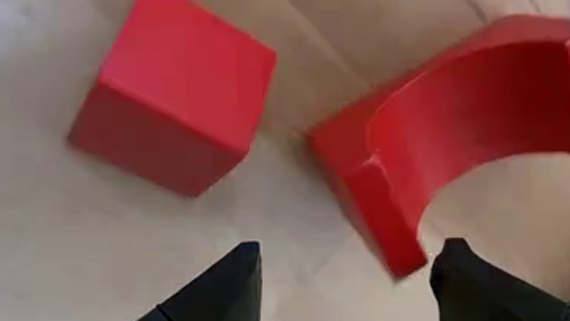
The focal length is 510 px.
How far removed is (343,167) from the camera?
10.4 cm

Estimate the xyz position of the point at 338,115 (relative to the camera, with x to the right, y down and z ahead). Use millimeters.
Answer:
(13, -11, 124)

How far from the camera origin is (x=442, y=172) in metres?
0.122

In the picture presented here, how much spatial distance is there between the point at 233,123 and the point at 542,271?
116 mm

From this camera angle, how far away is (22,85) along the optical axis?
0.109m

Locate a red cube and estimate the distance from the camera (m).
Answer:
(171, 87), 0.099 m

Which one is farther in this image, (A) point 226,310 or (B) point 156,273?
(B) point 156,273

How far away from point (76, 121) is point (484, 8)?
0.325 feet

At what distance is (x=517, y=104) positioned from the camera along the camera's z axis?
0.366ft

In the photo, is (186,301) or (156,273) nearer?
(186,301)

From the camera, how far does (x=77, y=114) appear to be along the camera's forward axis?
113 millimetres

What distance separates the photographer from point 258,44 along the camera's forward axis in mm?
112

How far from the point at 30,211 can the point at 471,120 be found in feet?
0.338

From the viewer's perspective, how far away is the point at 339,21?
119 millimetres

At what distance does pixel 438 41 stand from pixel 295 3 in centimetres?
3.7

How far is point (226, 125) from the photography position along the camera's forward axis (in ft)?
0.335

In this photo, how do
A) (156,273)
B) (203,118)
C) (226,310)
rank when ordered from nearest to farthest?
(226,310) → (203,118) → (156,273)

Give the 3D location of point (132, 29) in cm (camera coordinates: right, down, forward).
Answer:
(-2.9, -2.5, 9.9)
